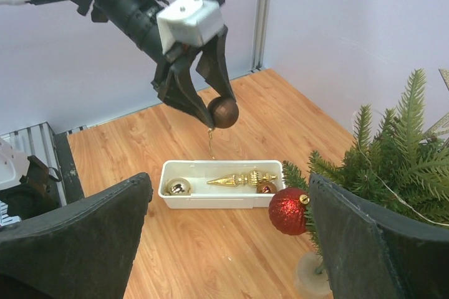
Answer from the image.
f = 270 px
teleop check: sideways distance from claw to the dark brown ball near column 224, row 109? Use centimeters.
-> Left: 1.8 cm.
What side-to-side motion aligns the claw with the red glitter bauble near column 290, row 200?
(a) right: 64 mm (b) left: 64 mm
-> (a) right: 64 mm
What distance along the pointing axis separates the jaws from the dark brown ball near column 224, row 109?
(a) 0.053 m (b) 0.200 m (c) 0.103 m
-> (b) 0.200 m
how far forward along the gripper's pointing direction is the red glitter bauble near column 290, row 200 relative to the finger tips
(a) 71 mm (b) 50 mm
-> (a) 71 mm
